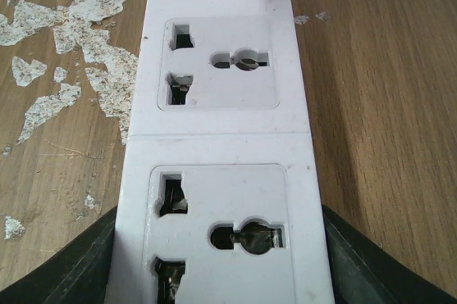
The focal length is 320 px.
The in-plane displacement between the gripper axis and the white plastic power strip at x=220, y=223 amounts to 0 mm to the left and 17 mm up.
